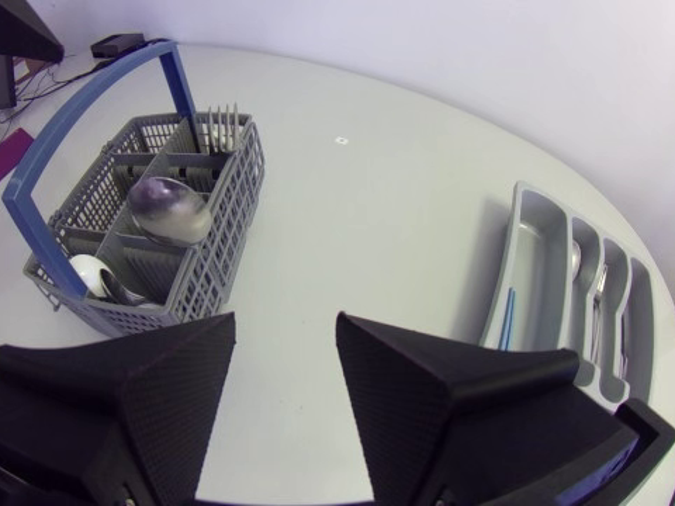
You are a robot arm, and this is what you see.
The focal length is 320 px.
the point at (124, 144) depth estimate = 27.5cm
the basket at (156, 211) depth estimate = 18.0cm
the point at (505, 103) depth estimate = 53.0cm
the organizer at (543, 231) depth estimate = 37.9cm
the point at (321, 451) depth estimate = 22.9cm
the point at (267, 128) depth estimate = 47.7cm
